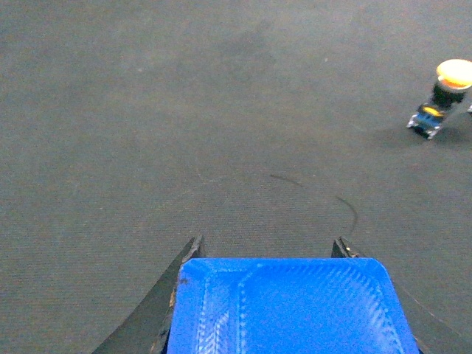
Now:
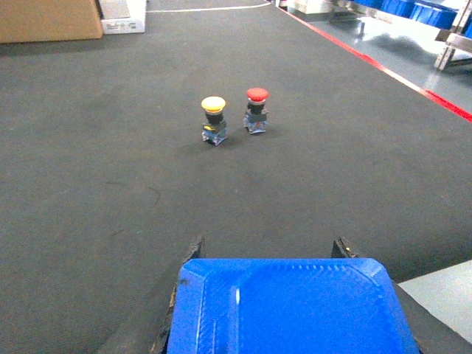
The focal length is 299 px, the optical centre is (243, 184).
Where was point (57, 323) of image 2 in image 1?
out of view
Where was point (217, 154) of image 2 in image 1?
[433, 155]
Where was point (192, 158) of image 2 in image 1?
[394, 156]
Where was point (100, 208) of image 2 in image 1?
[269, 220]
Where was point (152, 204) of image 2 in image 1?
[348, 230]
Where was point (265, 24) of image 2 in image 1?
out of view
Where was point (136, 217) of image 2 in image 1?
[327, 251]
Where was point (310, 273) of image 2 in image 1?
on the gripper
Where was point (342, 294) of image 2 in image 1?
on the gripper
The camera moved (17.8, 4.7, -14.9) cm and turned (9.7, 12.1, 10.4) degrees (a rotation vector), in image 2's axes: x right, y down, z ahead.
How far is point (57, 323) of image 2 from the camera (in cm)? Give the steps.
In image 1: out of view, so can't triangulate
Depth ≈ 30.3 cm
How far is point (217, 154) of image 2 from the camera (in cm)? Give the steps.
In image 1: (433, 155)
Lens distortion: small
Corrected for the turn = (433, 155) rotated by (-9.7, -12.1, -10.4) degrees = (350, 181)
Disparity in x = 350 - 217 = 133 px
Pixels from centre = 350 - 243 = 107 px
Depth = (focal length × move right - pixels from centre × move ahead) / disparity = (299 × 17.8 - 107 × (-14.9)) / 133 = (5322.2 - (-1594.3)) / 133 = 6916.5 / 133 = 52.0 cm
